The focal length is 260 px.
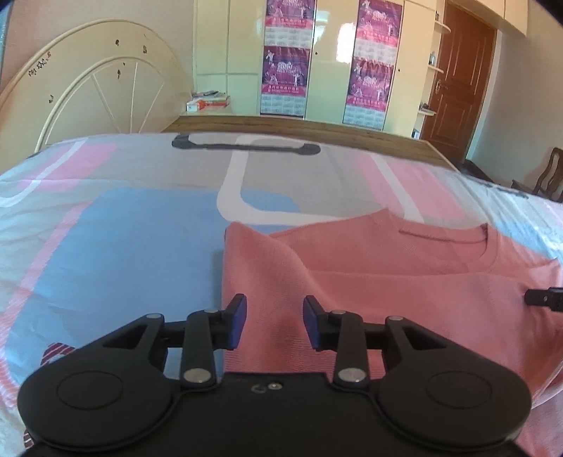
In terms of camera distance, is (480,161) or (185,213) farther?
(480,161)

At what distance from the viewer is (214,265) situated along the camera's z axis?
22.2 cm

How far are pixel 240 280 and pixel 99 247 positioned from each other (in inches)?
6.38

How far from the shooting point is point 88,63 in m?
0.650

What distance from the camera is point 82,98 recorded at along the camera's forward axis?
0.696 meters

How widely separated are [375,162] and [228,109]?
203.3 centimetres

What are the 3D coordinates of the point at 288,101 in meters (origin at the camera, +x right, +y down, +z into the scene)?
(0.124, -1.213, 2.099)

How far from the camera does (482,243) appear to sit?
271 millimetres

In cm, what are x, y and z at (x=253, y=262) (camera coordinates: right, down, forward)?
(-1.6, 1.7, 18.9)

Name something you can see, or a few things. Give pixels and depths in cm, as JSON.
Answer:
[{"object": "pink shirt", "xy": [405, 281], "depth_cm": 21.1}]

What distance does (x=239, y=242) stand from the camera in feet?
0.654

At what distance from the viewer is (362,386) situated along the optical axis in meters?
0.056

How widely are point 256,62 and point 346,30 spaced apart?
2.736ft

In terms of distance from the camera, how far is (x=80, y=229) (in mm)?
239

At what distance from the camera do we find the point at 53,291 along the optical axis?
17.6cm

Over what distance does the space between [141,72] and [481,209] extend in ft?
5.083

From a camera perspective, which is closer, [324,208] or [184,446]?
[184,446]
